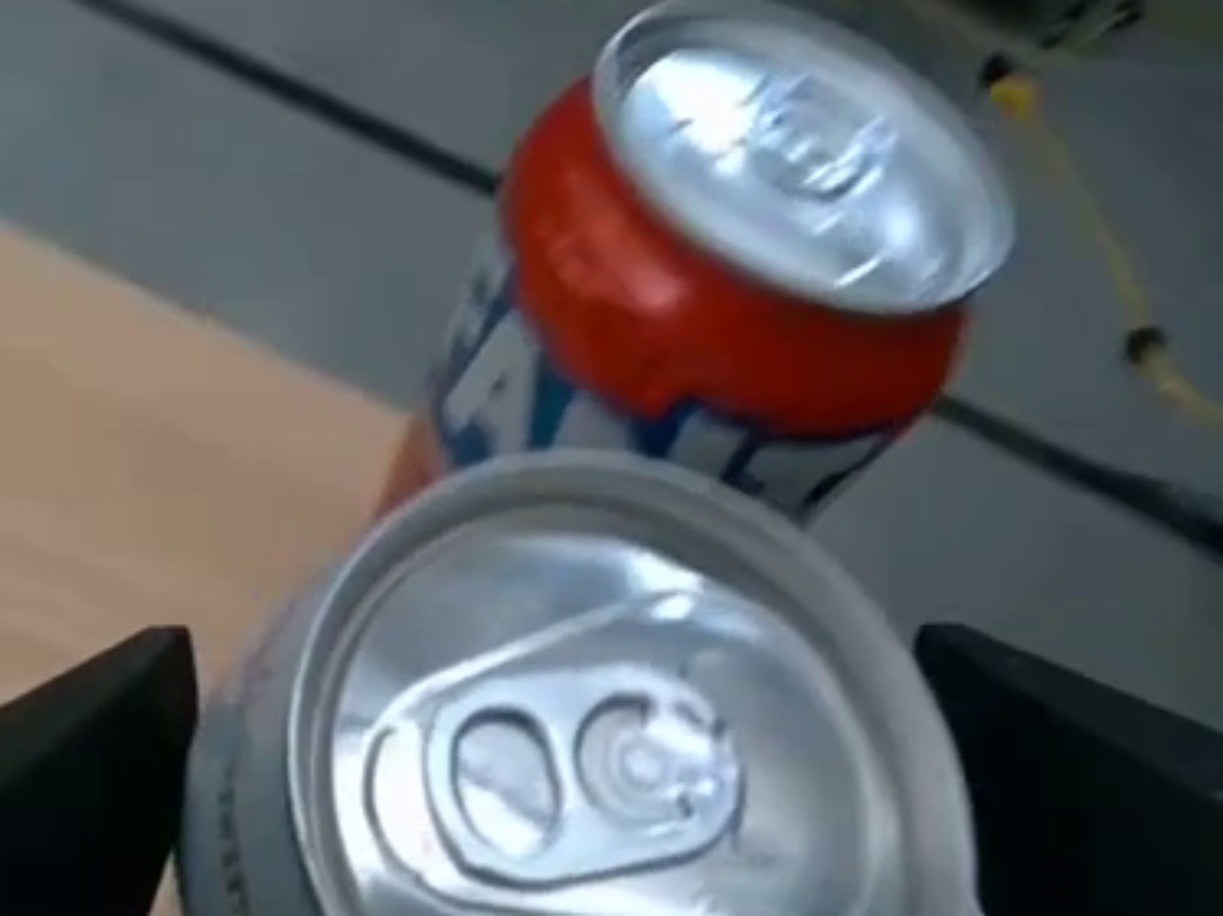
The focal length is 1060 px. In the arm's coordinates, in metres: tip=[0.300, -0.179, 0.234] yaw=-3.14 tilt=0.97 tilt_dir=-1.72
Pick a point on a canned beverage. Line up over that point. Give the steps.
Canned beverage: at (586, 786)
Spot straight below the gripper: (565, 686)
Gap right in the image: about -0.007 m
Gap up in the image: about -0.019 m
Image right, in the arm's axes = (cos(yaw), sin(yaw)) = (cos(-3.14), sin(-3.14)) = (-1.000, -0.002)
Image up, in the arm's axes = (-sin(yaw), cos(yaw)) = (0.002, -1.000)
Move = gap right * image right + gap up * image up = -0.007 * (-1.000, -0.002) + (-0.019) * (0.002, -1.000) = (0.007, 0.019) m
Target = tip + move = (0.300, -0.179) + (0.007, 0.019) = (0.307, -0.160) m
Distance to move = sqrt(0.007^2 + 0.019^2) = 0.02025 m
Lined up already (within 0.02 m)? 0.02025 >= 0.02, so no
